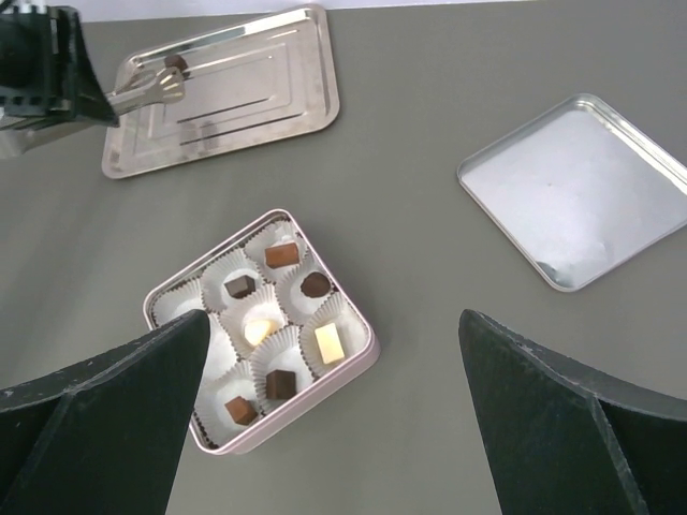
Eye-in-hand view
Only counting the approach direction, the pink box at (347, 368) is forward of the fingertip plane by 86 millimeters.
